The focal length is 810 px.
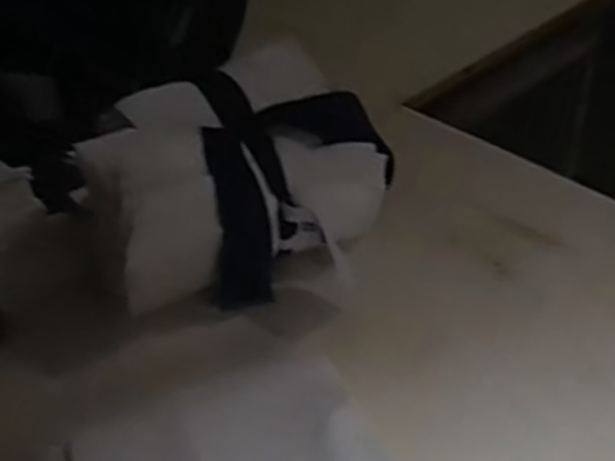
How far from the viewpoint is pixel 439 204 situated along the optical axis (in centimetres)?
65.0

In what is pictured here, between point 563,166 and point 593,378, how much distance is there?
776mm

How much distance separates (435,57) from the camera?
2.894 ft

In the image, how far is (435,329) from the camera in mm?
546

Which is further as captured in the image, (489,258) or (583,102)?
(583,102)

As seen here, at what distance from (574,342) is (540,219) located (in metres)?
0.130

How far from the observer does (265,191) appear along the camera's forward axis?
54.8 centimetres

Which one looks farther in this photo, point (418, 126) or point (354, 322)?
point (418, 126)

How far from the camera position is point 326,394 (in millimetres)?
439

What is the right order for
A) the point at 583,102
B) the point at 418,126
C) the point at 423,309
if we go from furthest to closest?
the point at 583,102
the point at 418,126
the point at 423,309

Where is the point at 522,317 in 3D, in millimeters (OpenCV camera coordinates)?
(150, 60, 554)

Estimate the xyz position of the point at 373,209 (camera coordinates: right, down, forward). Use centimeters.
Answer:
(4.7, -1.4, 57.9)

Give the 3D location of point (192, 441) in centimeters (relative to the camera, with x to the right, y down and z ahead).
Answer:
(-6.1, 11.2, 41.9)

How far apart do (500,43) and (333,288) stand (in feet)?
1.528

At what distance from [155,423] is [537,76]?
30.48 inches

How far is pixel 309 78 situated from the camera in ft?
2.228

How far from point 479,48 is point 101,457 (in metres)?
0.652

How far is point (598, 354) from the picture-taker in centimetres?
52.0

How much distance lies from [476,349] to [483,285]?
0.061 meters

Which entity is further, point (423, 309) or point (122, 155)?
point (423, 309)

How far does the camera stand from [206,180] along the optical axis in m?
0.547

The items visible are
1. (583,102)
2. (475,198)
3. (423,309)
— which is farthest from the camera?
(583,102)

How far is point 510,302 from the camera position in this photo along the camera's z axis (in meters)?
0.564
